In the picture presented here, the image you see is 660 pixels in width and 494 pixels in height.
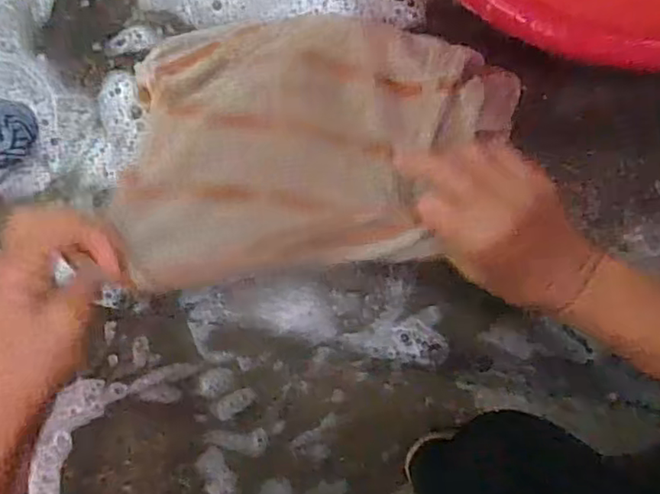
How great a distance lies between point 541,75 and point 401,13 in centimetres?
12.3

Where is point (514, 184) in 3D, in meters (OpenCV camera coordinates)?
(0.112, -0.038, 0.372)

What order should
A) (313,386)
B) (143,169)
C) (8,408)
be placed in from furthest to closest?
(313,386), (143,169), (8,408)

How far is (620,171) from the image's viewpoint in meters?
0.498

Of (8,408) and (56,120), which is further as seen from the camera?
(56,120)

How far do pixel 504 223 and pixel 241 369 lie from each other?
369mm

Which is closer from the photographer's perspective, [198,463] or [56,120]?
[56,120]

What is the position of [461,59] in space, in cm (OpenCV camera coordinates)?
(10.0, -14.2, 46.5)

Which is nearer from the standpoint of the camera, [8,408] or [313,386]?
[8,408]

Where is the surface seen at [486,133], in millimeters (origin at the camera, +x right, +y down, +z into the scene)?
(118, -85, 464)

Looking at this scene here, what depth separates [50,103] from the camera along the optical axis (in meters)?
0.510

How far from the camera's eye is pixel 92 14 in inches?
19.94

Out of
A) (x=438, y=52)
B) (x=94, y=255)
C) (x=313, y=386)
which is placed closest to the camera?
(x=94, y=255)

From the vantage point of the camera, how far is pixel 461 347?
50.4 centimetres

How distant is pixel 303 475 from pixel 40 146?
1.352 feet

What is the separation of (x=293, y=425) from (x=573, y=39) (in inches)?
17.96

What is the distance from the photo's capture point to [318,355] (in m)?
0.639

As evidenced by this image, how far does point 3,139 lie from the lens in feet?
1.585

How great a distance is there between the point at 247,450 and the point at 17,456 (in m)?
0.342

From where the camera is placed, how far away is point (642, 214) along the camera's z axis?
50.0cm

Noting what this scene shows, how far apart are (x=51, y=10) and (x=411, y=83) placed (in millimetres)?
304

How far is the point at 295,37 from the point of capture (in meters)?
0.477

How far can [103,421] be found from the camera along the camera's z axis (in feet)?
2.188
